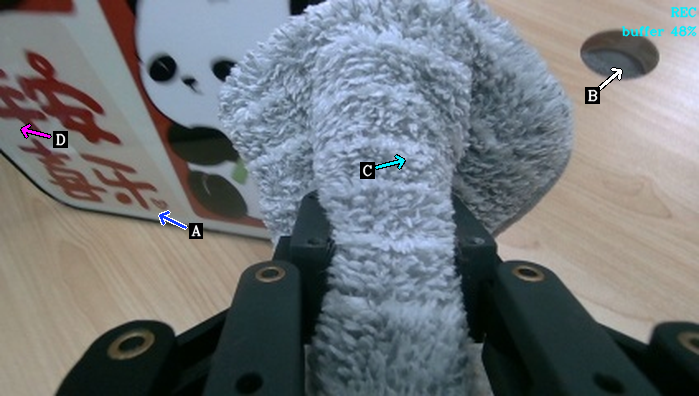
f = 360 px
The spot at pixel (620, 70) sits 25.7 centimetres from the camera.
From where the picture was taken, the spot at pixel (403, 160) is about 8.1 centimetres away.
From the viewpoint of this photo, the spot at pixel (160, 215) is 26.0 centimetres away.
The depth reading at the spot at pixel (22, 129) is 22.7 centimetres.
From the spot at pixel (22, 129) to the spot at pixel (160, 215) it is 9.7 centimetres.
